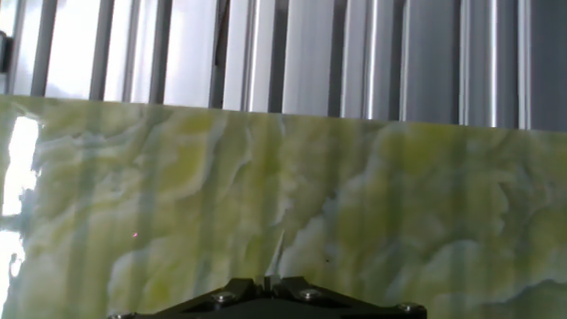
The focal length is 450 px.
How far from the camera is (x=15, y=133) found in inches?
11.66

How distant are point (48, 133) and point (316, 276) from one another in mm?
198

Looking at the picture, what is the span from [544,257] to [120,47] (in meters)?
0.307

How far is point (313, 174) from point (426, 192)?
7.3 centimetres

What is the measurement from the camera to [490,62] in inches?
11.98

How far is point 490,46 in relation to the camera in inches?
12.04

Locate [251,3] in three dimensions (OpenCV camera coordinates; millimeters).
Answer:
(-22, -107, 309)

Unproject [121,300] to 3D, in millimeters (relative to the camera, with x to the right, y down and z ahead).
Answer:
(-102, 88, 282)

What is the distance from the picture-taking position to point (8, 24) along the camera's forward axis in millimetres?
308

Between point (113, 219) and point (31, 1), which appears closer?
point (113, 219)

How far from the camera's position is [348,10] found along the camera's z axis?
12.15 inches

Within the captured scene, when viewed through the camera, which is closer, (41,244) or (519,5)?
(41,244)

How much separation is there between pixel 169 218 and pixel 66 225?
6.6 centimetres

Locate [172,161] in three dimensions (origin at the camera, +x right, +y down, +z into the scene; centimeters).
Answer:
(-7.3, 0.1, 29.4)

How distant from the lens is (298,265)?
285mm

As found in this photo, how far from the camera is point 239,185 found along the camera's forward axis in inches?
11.49

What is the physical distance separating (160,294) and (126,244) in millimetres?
38

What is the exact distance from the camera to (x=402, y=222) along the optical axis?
289mm

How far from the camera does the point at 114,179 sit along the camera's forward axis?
292 millimetres

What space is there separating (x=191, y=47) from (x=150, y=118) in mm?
56
